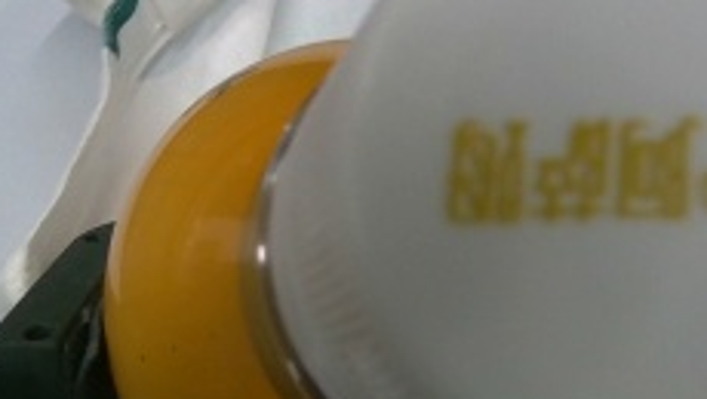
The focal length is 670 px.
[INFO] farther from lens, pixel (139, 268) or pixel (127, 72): pixel (127, 72)
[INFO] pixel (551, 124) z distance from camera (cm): 4.6
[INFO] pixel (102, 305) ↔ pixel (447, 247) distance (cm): 6.0
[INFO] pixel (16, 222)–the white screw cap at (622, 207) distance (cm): 30.4
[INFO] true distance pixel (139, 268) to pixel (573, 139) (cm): 5.2
